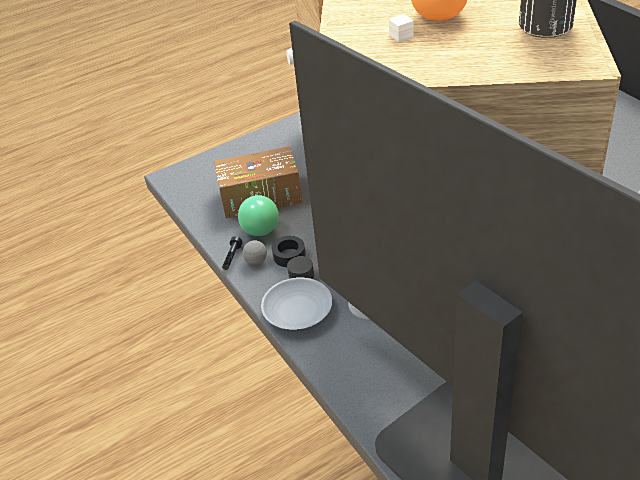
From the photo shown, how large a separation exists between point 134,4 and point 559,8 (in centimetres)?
356.7

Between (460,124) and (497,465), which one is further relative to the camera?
(497,465)

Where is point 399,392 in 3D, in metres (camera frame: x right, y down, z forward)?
(0.099, 0.190, 0.986)

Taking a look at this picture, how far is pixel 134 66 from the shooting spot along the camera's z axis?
3.634 meters

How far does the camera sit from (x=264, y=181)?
1.239 meters

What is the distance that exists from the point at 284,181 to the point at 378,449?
19.19 inches

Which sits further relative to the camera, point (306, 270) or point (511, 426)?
point (306, 270)

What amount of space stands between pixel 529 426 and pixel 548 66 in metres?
0.415

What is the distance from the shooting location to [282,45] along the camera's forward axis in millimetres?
3664

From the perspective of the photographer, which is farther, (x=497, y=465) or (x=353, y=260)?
(x=353, y=260)

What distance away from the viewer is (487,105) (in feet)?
3.023

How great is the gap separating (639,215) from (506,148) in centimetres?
11.7

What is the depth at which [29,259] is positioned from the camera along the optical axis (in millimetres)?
2680

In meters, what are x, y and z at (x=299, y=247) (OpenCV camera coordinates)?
(-0.030, 0.011, 1.175)

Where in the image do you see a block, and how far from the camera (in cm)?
(401, 28), 98.5 cm

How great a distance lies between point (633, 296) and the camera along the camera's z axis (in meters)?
0.580

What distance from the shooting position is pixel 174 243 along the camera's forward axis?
267.8 cm

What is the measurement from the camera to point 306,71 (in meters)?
0.794
